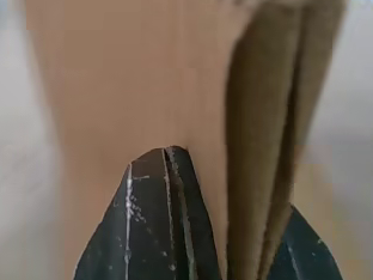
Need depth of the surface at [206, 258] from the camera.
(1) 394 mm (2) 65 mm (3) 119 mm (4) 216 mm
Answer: 2
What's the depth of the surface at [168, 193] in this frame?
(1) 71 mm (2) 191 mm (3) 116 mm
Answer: 1
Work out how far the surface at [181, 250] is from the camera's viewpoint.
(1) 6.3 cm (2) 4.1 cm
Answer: 1
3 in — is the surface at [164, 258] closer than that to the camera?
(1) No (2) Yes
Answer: 2
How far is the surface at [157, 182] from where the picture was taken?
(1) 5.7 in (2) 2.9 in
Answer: 2
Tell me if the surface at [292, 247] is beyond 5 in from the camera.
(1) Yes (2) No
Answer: 2
